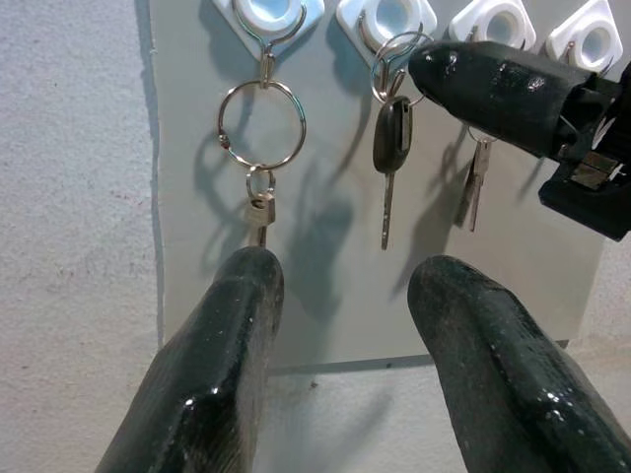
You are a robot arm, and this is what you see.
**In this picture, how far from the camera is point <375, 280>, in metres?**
0.238 metres

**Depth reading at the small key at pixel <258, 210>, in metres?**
0.200 metres

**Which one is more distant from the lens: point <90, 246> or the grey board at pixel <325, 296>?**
The grey board at pixel <325, 296>

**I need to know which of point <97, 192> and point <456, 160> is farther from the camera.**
Point <456, 160>

